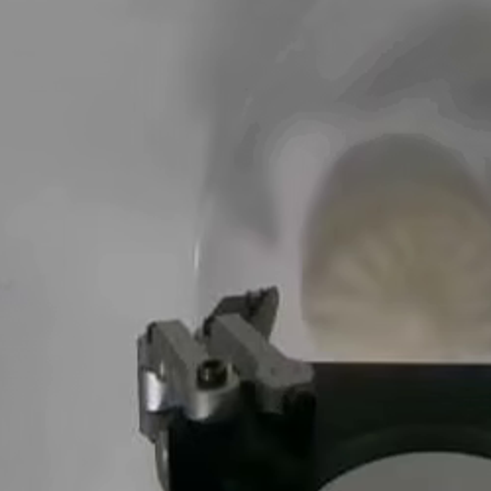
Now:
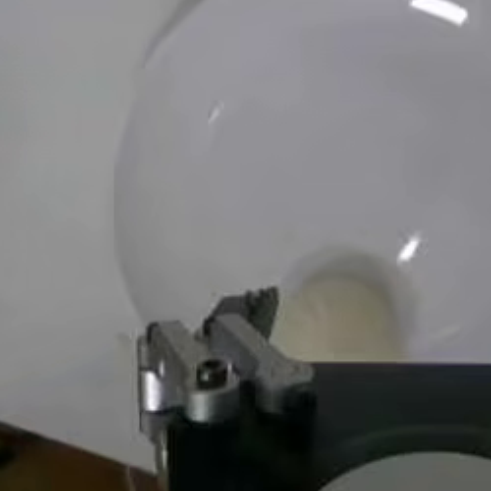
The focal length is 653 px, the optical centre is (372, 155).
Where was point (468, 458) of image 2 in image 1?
on the gripper
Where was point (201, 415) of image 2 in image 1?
on the gripper
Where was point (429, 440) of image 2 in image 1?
on the gripper
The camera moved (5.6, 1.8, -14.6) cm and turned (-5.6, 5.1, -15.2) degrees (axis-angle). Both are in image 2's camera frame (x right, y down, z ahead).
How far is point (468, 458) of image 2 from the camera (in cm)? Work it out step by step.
In image 1: it moves with the camera, so can't triangulate
Depth by eye ≈ 13.0 cm
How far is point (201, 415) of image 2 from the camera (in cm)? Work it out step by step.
In image 1: it moves with the camera, so can't triangulate
Depth by eye ≈ 14.1 cm
